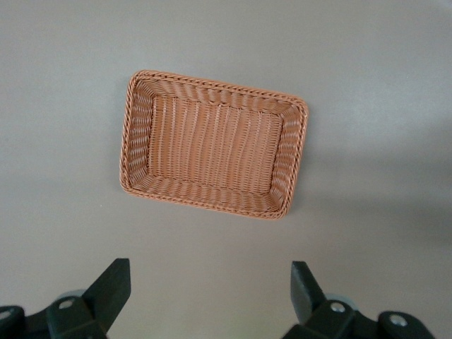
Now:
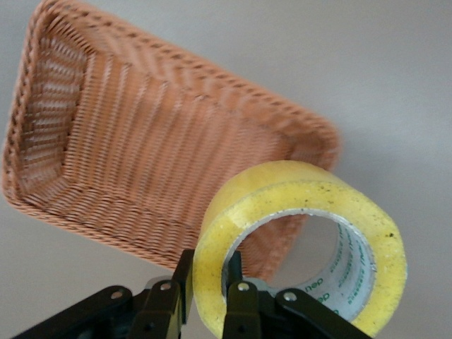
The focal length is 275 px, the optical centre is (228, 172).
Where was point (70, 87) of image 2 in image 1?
[146, 118]
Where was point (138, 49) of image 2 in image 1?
[180, 86]
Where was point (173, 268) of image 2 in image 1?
[229, 210]
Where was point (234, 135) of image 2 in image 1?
[245, 122]
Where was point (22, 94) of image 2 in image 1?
[127, 125]
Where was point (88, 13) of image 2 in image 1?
[154, 74]
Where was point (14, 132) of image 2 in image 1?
[125, 147]
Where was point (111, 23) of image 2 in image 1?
[166, 76]
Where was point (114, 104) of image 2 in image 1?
[171, 122]
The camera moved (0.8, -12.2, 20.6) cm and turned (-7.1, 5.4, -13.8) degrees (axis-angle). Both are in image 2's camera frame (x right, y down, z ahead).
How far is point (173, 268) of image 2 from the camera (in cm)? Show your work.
Match in image 1: (229, 210)
Lens distortion: small
Without the rotation = (229, 210) rotated by (7.1, -5.4, 13.8) degrees = (198, 172)
Disparity in y = 172 − 268 = -96 px
Pixels from centre = 172 − 172 = 0 px
Depth = (focal length × move down − pixels from centre × move ahead) ÷ disparity = (275 × (-12.2) − 0 × 20.6) ÷ (-96) = (-3355 − 0) ÷ (-96) = -3355 ÷ (-96) = 34.9 cm
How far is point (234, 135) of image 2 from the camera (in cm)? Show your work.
Match in image 1: (245, 122)
Lens distortion: small
Without the rotation = (245, 122) rotated by (7.1, -5.4, 13.8) degrees = (235, 89)
Disparity in y = 89 − 135 = -46 px
Pixels from centre = 89 − 172 = -83 px
Depth = (focal length × move down − pixels from centre × move ahead) ÷ disparity = (275 × (-12.2) − (-83) × 20.6) ÷ (-46) = (-3355 − (-1709.8)) ÷ (-46) = -1645.2 ÷ (-46) = 35.8 cm
